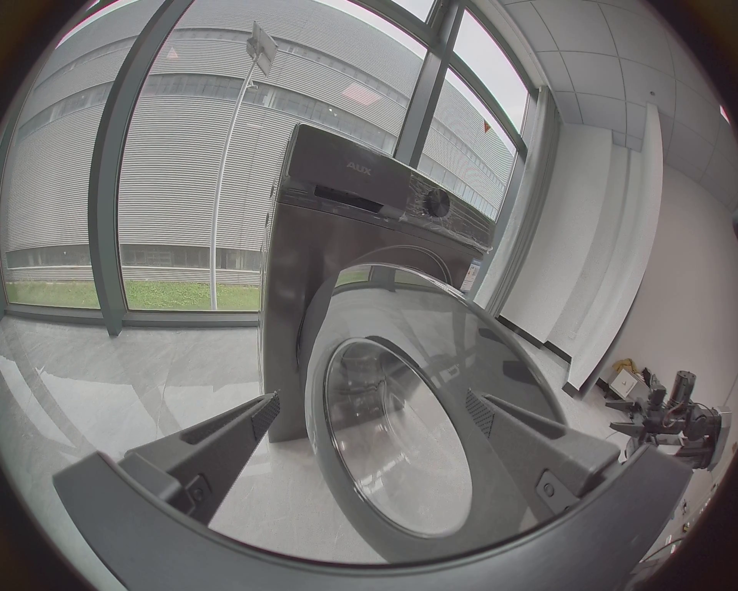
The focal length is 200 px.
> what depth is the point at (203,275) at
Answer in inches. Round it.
33 inches
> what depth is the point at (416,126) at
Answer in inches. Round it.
35 inches
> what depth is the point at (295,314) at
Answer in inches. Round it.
14 inches
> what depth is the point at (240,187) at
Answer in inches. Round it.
30 inches
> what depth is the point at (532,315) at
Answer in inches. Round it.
79 inches
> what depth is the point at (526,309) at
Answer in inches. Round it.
82 inches
